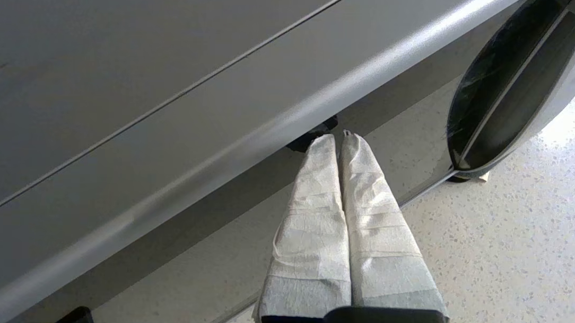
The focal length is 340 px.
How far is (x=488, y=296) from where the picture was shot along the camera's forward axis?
30.8 centimetres

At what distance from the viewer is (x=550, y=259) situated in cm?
30.8

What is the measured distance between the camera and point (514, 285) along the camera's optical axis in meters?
0.306

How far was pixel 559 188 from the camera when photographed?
331mm

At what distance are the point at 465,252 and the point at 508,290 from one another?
48 mm

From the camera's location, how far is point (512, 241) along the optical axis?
32.1cm

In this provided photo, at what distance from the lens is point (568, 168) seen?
0.336m

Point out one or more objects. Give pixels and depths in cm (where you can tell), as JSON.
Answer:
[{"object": "speckled countertop", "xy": [517, 235], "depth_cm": 32.2}, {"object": "microwave", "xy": [184, 129]}]

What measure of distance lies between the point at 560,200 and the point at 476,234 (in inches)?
3.58

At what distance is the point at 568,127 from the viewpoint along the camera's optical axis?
1.156 feet

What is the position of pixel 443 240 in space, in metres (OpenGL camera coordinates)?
(0.157, -0.079, -0.335)

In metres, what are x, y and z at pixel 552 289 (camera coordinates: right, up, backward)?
(0.242, -0.117, -0.298)

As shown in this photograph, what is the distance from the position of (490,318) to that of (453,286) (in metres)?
0.040

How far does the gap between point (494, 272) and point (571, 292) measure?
64mm

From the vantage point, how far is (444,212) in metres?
0.345
